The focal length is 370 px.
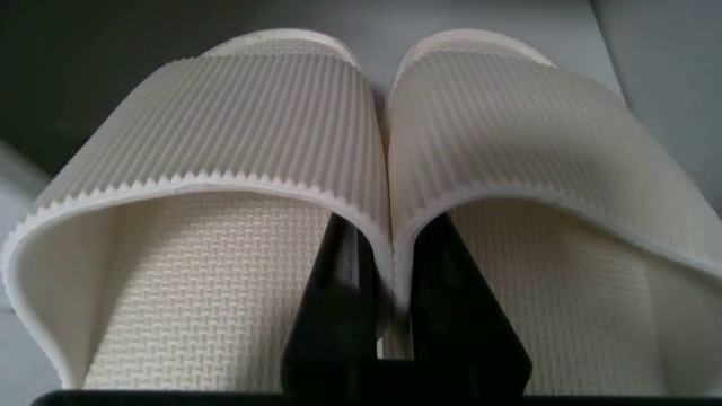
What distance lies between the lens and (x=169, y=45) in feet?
0.74

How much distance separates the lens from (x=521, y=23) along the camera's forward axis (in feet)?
0.69

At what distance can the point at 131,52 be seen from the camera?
221 millimetres

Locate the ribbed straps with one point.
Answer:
(270,135)

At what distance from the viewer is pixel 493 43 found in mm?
170

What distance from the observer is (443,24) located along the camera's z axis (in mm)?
216

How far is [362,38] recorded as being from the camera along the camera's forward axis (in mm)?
215
